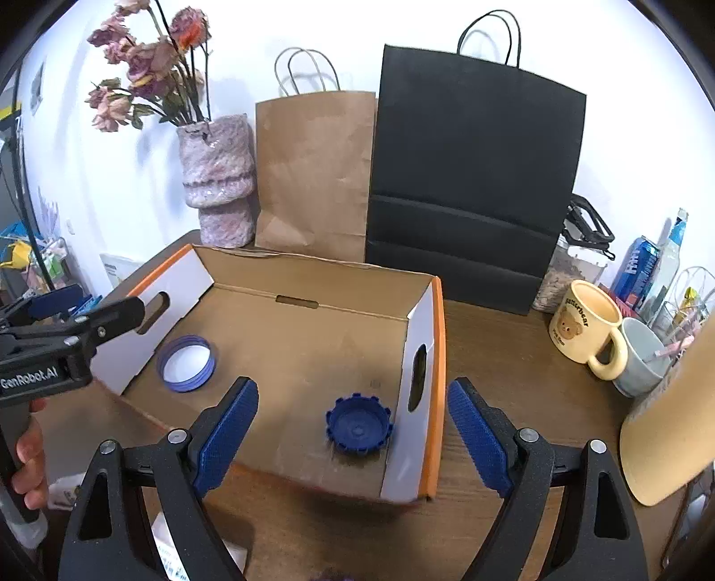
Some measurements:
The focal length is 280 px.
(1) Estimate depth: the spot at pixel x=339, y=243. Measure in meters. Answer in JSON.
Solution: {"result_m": 0.403}
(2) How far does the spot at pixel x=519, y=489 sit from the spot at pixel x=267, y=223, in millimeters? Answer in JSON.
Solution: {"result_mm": 475}
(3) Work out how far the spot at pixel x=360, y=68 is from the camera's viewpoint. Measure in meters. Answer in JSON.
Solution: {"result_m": 0.298}
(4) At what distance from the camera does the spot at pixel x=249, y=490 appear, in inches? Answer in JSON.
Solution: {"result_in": 6.5}
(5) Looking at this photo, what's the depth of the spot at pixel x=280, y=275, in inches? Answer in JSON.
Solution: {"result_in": 12.9}
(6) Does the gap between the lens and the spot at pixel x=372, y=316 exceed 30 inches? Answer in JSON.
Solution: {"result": false}
